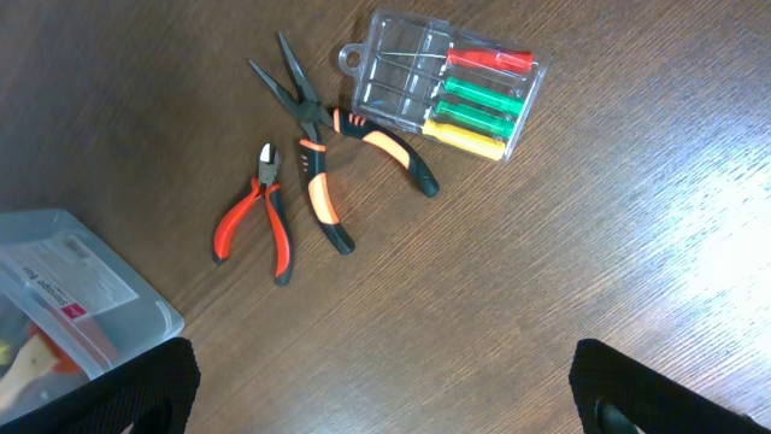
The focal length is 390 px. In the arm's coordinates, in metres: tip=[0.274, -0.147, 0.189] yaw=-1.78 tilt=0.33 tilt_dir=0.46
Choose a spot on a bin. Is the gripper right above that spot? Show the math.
Bin: at (72, 289)
Spot straight below the gripper: (441, 218)
Offset right in the image: about -0.274 m
Offset up in the image: about -0.057 m
Image right, in the arm's axes = (cos(yaw), sin(yaw)) = (cos(-1.78), sin(-1.78)) = (-0.208, -0.978)
Image up, in the arm's axes = (-sin(yaw), cos(yaw)) = (0.978, -0.208)
Move = offset right * image right + offset up * image up = -0.274 * (-0.208, -0.978) + (-0.057) * (0.978, -0.208) = (0.001, 0.280) m
Target = tip + move = (0.274, -0.147) + (0.001, 0.280) = (0.275, 0.133) m
Distance to move = sqrt(0.001^2 + 0.280^2) = 0.280 m
Lined up (within 0.02 m)? 0.280 >= 0.02, so no
